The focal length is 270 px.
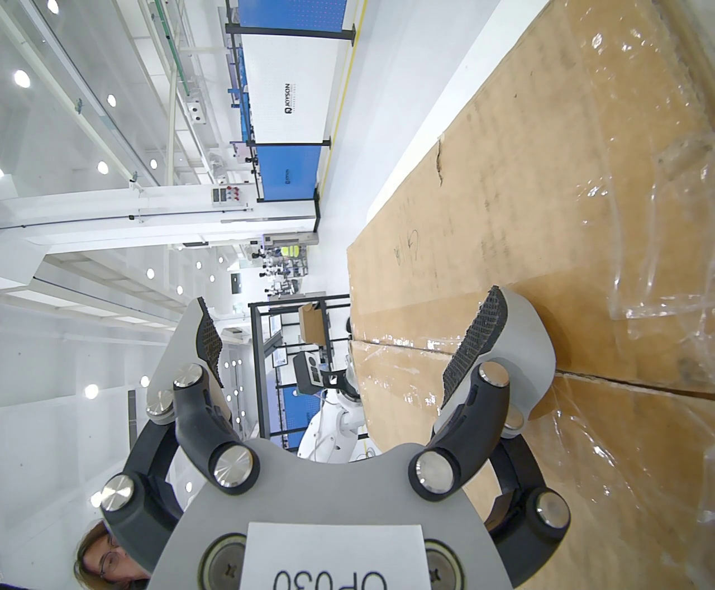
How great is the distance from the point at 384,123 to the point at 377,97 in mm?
257

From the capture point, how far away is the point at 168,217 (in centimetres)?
330.0

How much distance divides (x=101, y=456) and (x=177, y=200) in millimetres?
4394

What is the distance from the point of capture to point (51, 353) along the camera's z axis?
3564 millimetres

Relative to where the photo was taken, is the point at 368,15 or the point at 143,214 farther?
the point at 143,214

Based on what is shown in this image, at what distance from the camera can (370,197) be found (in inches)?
94.06

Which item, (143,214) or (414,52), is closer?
(414,52)

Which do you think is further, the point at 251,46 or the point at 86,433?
the point at 86,433

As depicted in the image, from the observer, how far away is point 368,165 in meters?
2.342

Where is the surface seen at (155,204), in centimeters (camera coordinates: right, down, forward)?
(-232.3, -98.8, 319.9)

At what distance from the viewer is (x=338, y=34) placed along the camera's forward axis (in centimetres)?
230.7

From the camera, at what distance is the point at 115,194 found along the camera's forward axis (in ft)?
10.272

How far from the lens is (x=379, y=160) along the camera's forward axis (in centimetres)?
213.0

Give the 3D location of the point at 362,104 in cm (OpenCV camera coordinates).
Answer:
(15.2, -159.7, 231.0)

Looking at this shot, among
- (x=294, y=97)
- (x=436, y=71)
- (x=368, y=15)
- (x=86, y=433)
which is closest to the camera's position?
(x=436, y=71)

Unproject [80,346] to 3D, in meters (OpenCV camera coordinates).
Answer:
(-4.236, 0.976, 4.079)

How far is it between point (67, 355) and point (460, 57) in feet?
19.206

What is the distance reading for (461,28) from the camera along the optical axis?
1.103m

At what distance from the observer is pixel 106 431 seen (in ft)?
14.078

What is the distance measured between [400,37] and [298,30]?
1.228 meters

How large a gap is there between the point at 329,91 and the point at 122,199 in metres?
2.759

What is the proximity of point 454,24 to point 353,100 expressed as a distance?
1572 mm

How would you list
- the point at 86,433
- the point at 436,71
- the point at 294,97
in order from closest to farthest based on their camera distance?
the point at 436,71 → the point at 294,97 → the point at 86,433
